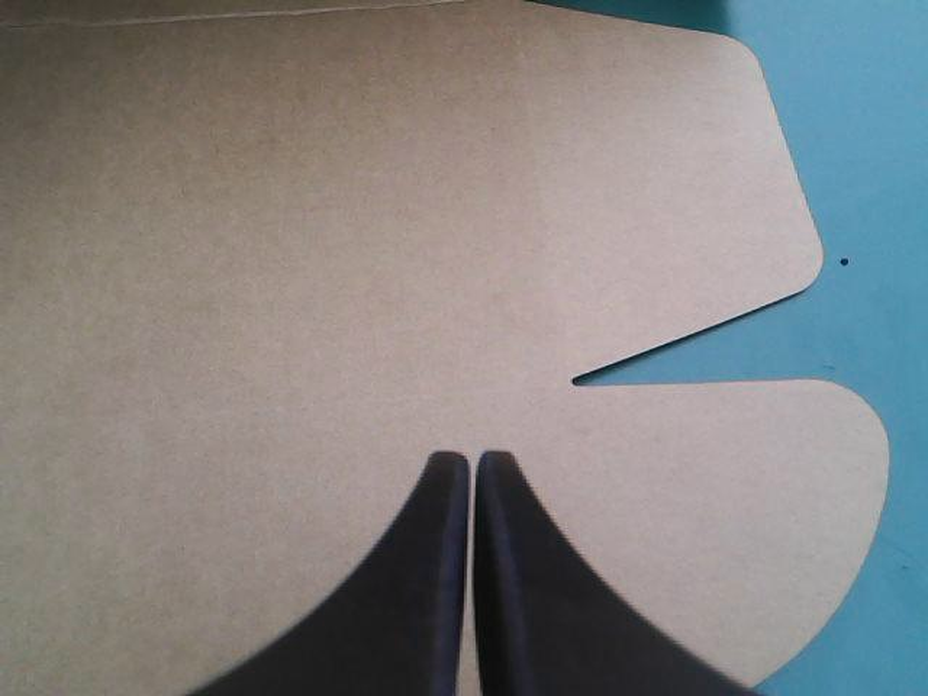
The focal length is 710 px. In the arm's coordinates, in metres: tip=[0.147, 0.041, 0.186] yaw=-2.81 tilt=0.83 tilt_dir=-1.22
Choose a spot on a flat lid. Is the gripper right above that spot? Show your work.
Flat lid: at (361, 218)
Where the gripper would land: (470, 577)
Gap right in the picture ≈ -0.041 m
Gap up in the picture ≈ 0.124 m
Picture right, in the arm's axes = (cos(yaw), sin(yaw)) = (cos(-2.81), sin(-2.81)) = (-0.946, -0.326)
Picture up, in the arm's axes = (-sin(yaw), cos(yaw)) = (0.326, -0.946)
Move = gap right × picture right + gap up × picture up = -0.041 × (-0.946, -0.326) + 0.124 × (0.326, -0.946) = (0.079, -0.104) m
New position = tip + move = (0.147, 0.041) + (0.079, -0.104) = (0.226, -0.063) m
Distance to move = √(0.079² + (-0.104)²) = 0.131 m
Lined up (within 0.02 m)? 0.131 ≥ 0.02, so no
